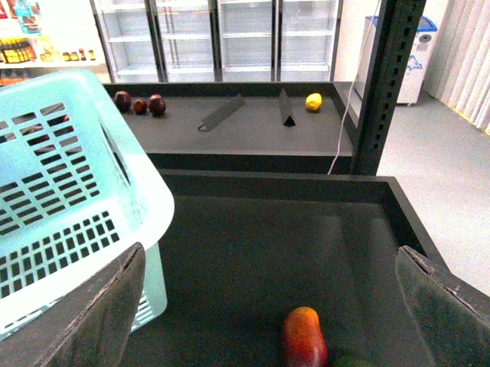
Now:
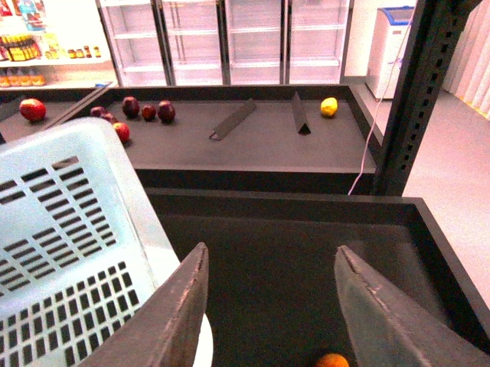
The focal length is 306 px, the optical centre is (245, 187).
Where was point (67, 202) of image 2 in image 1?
[54, 148]
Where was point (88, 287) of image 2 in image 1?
[74, 232]
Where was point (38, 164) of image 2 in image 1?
[27, 107]
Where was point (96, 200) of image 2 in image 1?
[80, 148]
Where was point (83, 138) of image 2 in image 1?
[68, 85]
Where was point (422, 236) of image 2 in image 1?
[394, 210]
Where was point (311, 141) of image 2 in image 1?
[295, 131]
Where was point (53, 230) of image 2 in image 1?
[41, 175]
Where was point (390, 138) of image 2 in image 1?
[364, 119]
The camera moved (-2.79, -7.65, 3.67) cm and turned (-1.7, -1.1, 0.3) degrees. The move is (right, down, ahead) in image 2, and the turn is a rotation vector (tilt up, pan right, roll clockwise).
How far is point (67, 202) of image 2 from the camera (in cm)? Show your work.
Match in image 1: (54, 148)
Lens distortion: small
Corrected for the turn = (54, 148) rotated by (1.7, 1.1, -0.3) degrees = (61, 140)
Disparity in y = 140 - 202 = -62 px
Pixels from centre = 140 - 187 = -47 px
Depth = (focal length × move down - pixels from centre × move ahead) / disparity = (306 × (-7.65) - (-47) × 3.67) / (-62) = (-2340.9 - (-172.49)) / (-62) = -2168.41 / (-62) = 35.0 cm
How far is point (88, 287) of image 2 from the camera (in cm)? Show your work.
Match in image 1: (74, 232)
Lens distortion: small
Corrected for the turn = (74, 232) rotated by (1.7, 1.1, -0.3) degrees = (82, 223)
Disparity in y = 223 - 287 = -64 px
Pixels from centre = 223 - 187 = 36 px
Depth = (focal length × move down - pixels from centre × move ahead) / disparity = (306 × (-7.65) - 36 × 3.67) / (-64) = (-2340.9 - 132.12) / (-64) = -2473.02 / (-64) = 38.6 cm
